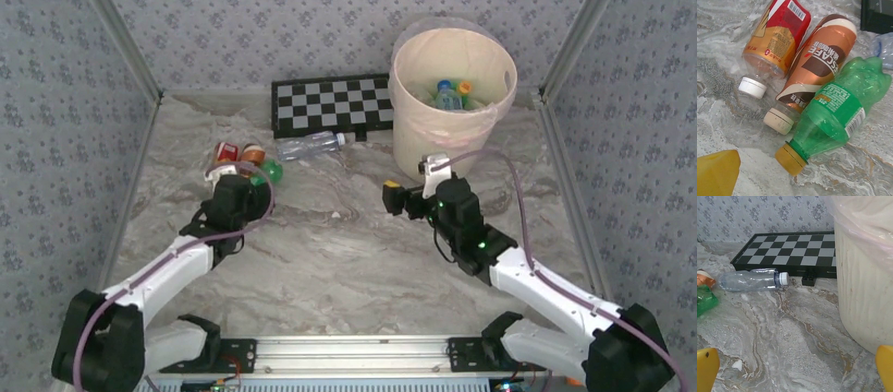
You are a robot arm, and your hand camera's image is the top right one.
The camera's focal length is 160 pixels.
> Along the approach direction, how far must the gripper still advance to reach the red bottle at x=779, y=37?
(1) 7.9 cm
(2) 13.1 cm
(3) 21.7 cm
(4) 35.8 cm
(2) 13.1 cm
> Q: in the gripper's frame, how should the end effector translate to align with the red bottle at x=779, y=37?
(1) right by 4.5 cm, down by 5.6 cm
(2) right by 4.5 cm, up by 5.6 cm
(3) left by 4.5 cm, up by 5.6 cm
(4) left by 4.5 cm, down by 5.6 cm
(3) left by 4.5 cm, up by 5.6 cm
> how far till the fingertips are even with the brown coffee bottle at x=818, y=61
(1) 11.4 cm
(2) 30.6 cm
(3) 18.7 cm
(4) 7.0 cm
(1) 11.4 cm
> Would the green bottle at x=837, y=110 remain out ahead of the end effector after it moves 4 cm forward?
(1) No
(2) Yes
(2) Yes
> Vertical misalignment, gripper frame, to the brown coffee bottle at x=818, y=61: how much and which way?
(1) down by 3.1 cm
(2) up by 3.1 cm
(2) up by 3.1 cm
> Where does the green bottle at x=837, y=110 sit laterally compared with the fingertips?
Right by 1.9 cm.
